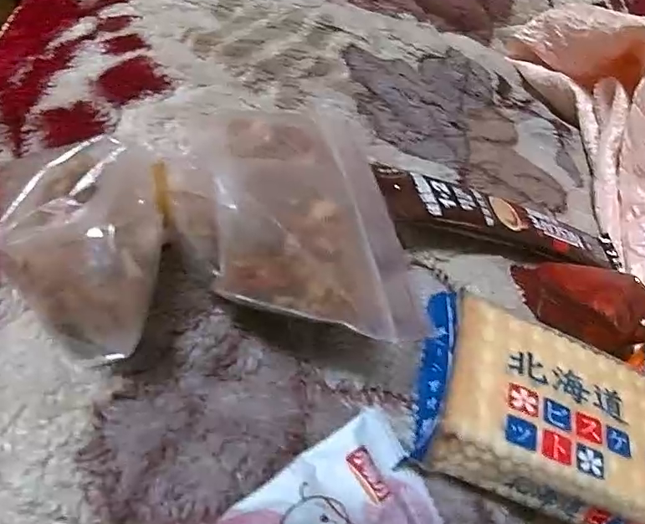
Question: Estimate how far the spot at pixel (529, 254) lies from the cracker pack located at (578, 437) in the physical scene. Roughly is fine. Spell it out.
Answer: ten centimetres

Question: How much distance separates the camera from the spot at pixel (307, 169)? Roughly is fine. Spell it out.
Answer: fourteen centimetres

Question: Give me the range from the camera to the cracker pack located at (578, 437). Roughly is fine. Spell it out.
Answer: twelve centimetres

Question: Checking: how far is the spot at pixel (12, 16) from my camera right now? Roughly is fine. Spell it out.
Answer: twenty-three centimetres

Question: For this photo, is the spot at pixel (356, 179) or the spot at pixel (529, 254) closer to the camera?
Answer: the spot at pixel (356, 179)

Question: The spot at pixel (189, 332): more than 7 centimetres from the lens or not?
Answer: yes

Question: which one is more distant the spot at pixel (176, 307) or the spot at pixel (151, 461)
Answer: the spot at pixel (176, 307)

